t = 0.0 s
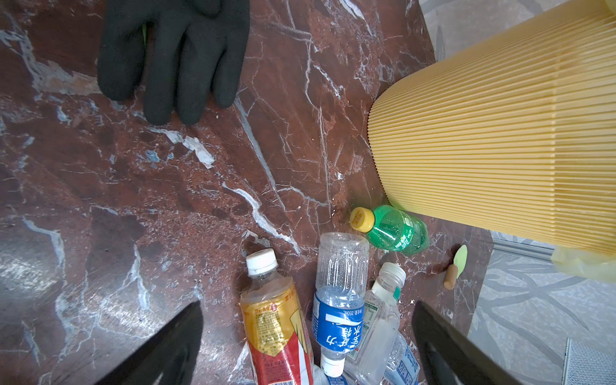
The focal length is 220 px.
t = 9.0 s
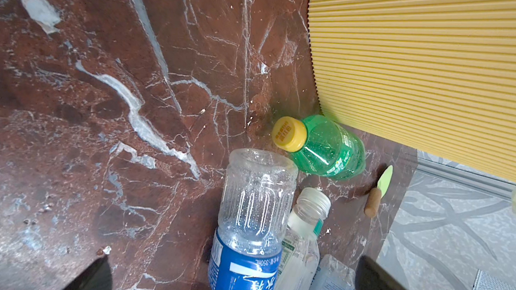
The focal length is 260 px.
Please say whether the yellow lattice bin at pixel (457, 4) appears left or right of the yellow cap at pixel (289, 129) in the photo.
Right.
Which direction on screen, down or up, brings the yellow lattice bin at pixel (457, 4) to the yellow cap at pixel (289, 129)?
Down.
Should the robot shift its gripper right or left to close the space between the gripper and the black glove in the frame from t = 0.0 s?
Left.
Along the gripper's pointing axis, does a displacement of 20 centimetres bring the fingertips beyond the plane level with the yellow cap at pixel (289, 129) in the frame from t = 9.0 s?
Yes.
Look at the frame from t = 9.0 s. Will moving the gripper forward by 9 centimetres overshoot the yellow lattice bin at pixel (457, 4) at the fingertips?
No.
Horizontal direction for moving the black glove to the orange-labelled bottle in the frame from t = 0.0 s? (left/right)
Right.
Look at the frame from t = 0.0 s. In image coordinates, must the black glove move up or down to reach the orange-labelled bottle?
Down.
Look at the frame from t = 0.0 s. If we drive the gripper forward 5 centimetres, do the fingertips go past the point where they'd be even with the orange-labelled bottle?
No.
